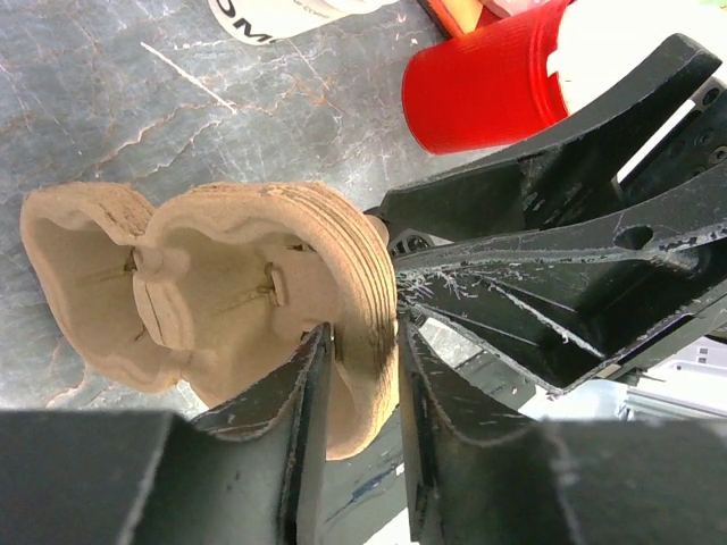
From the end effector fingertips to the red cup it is 292mm.
